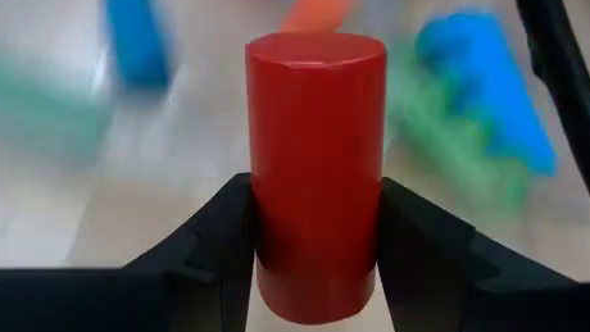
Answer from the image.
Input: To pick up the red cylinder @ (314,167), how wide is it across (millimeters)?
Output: 27 millimeters.
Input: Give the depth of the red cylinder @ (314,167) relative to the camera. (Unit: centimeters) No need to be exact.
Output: 8 centimeters.
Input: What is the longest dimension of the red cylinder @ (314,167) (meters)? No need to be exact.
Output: 0.06 meters.
